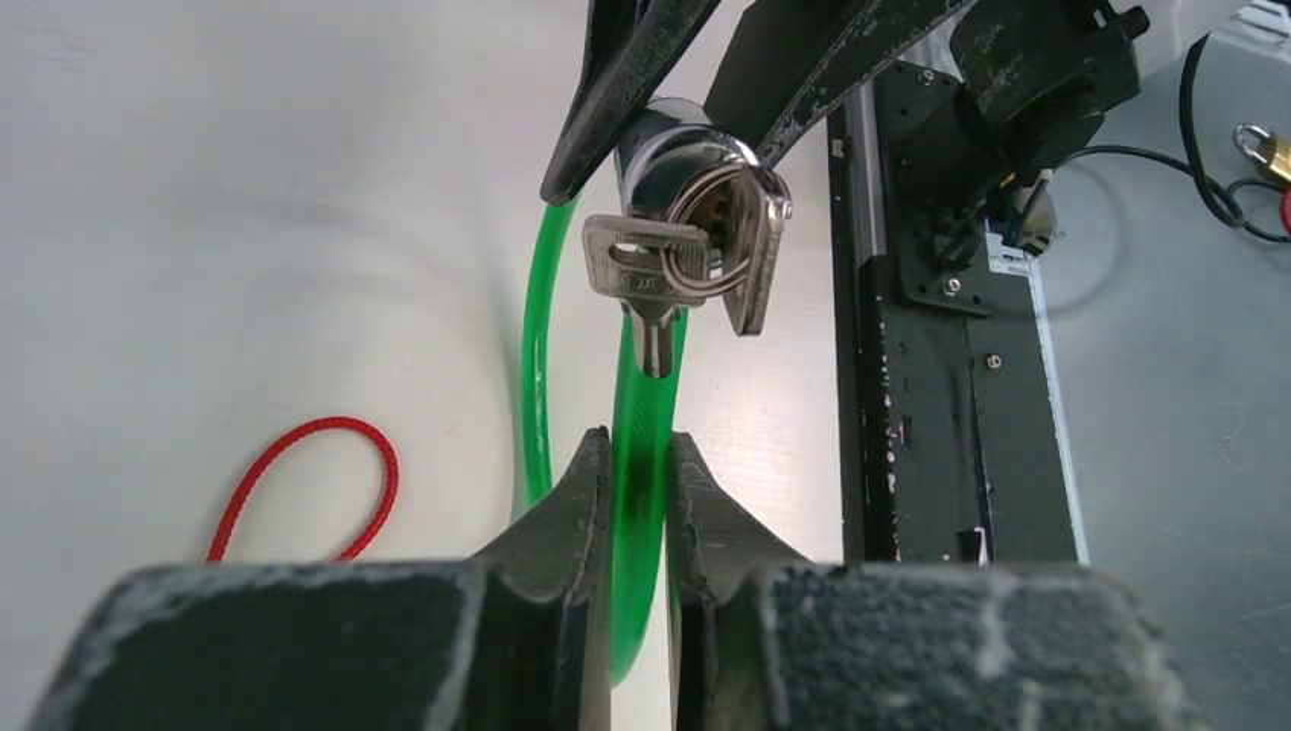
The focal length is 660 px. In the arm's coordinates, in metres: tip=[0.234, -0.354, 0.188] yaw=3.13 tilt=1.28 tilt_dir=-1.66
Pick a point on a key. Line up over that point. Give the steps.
Key: pixel (624, 242)
Where the gripper would land: (641, 445)
Error right in the picture ~ -0.018 m
Error up in the picture ~ 0.010 m
Picture right, in the arm's axes = (cos(yaw), sin(yaw)) = (cos(3.13), sin(3.13)) = (-1.000, 0.012)
Picture up, in the arm's axes = (-sin(yaw), cos(yaw)) = (-0.012, -1.000)
Move = error right * picture right + error up * picture up = -0.018 * (-1.000, 0.012) + 0.010 * (-0.012, -1.000) = (0.018, -0.010) m
Target = tip + move = (0.234, -0.354) + (0.018, -0.010) = (0.252, -0.364) m
Distance to move = sqrt(0.018**2 + (-0.010)**2) = 0.021 m
Lined up before moving (within 0.02 m)? 0.021 >= 0.02, so no
